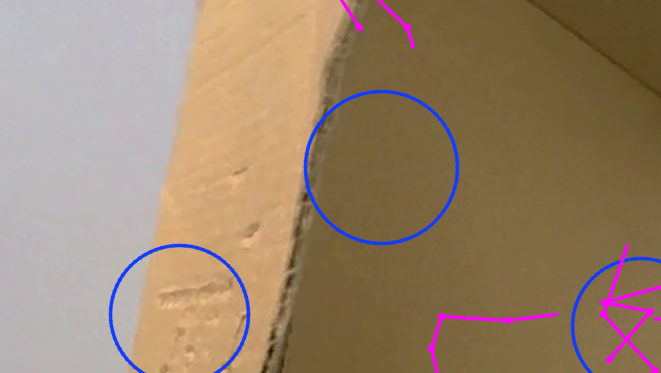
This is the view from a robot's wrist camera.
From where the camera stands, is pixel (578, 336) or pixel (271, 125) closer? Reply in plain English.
Between pixel (578, 336) and pixel (271, 125), the one closer to the camera is pixel (271, 125).
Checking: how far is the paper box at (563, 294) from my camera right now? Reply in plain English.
In camera coordinates, the paper box at (563, 294) has a depth of 28.2 cm.
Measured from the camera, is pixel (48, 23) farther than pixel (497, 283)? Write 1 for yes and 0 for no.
1
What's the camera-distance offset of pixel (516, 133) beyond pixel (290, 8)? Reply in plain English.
The additional distance from the camera to pixel (516, 133), beyond pixel (290, 8), is 12.5 cm.
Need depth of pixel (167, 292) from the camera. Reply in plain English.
From the viewpoint of this photo, pixel (167, 292) is 16.4 cm away.
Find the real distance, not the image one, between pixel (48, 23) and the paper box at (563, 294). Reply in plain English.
The Euclidean distance from pixel (48, 23) to the paper box at (563, 294) measures 48.9 cm.
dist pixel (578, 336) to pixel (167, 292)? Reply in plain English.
As the crow flies, pixel (578, 336) to pixel (167, 292) is 17.1 cm.
